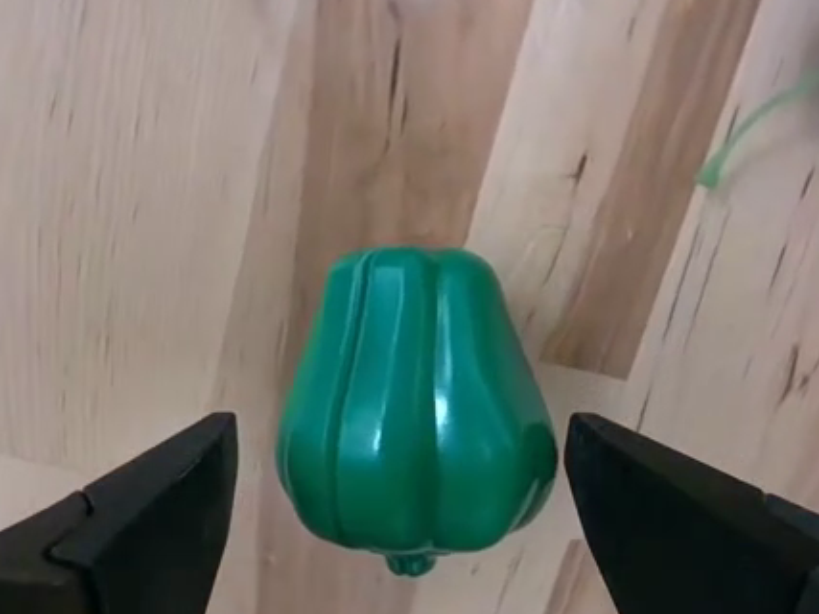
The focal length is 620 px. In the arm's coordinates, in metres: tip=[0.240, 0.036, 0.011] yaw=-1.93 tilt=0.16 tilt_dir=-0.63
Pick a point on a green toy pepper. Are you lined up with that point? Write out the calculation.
Green toy pepper: at (411, 438)
Spot straight below the gripper: (416, 445)
Error right in the picture ≈ -0.002 m
Error up in the picture ≈ 0.007 m
Picture right, in the arm's axes = (cos(yaw), sin(yaw)) = (cos(-1.93), sin(-1.93)) = (-0.352, -0.936)
Picture up, in the arm's axes = (-sin(yaw), cos(yaw)) = (0.936, -0.352)
Move = error right × picture right + error up × picture up = -0.002 × (-0.352, -0.936) + 0.007 × (0.936, -0.352) = (0.007, -0.001) m
New position = tip + move = (0.240, 0.036) + (0.007, -0.001) = (0.247, 0.035) m
Length of the move = √(0.007² + (-0.001)²) = 0.007 m
Lined up (within 0.02 m)? 0.007 < 0.02, so yes
